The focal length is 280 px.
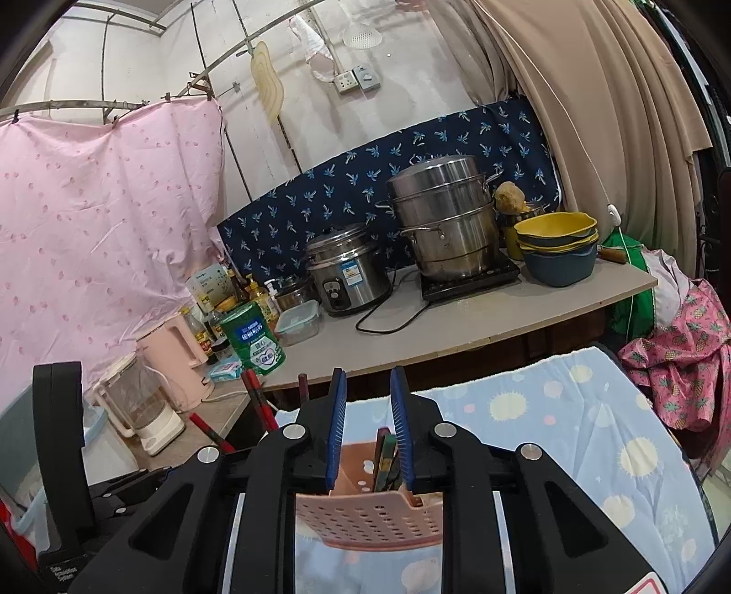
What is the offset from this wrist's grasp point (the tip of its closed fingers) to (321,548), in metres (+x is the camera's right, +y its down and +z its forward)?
(-0.059, 0.272, 0.133)

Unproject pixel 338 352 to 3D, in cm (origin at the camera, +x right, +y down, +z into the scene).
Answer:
(-7.4, 11.7, 71.6)

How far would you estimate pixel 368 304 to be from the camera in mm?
902

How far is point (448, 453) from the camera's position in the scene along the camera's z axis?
69 millimetres

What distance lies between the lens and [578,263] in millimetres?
532

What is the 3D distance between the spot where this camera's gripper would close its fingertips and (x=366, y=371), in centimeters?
49.1

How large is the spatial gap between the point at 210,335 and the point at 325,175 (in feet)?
2.492

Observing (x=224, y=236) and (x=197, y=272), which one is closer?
(x=197, y=272)

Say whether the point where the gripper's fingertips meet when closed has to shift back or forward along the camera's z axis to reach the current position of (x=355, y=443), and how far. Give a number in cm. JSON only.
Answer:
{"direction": "forward", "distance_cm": 12.7}

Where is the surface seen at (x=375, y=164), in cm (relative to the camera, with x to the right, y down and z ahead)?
(2.9, -53.0, 95.8)

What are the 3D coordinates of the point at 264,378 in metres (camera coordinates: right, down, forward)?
(-0.272, 0.188, 0.698)

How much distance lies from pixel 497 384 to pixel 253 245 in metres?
1.131

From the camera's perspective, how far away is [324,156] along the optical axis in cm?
107.3

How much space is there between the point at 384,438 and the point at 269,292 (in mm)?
1053

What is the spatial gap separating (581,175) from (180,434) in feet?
4.745

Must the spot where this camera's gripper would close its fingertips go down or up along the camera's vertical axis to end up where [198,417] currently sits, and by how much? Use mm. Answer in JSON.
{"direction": "down", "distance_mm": 61}

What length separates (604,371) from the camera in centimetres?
34.3

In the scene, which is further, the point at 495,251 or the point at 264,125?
the point at 264,125

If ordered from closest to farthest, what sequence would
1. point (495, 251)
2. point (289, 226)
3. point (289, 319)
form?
1. point (495, 251)
2. point (289, 319)
3. point (289, 226)

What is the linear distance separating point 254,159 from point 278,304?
692 mm

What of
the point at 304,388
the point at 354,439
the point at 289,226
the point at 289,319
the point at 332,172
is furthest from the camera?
the point at 289,226

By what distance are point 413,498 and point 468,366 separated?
48.3 cm

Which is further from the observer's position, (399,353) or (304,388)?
(399,353)

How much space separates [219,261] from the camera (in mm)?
1207

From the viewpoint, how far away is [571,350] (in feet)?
2.112

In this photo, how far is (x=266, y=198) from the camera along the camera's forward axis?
1.075 meters

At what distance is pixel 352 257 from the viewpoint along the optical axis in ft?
2.776
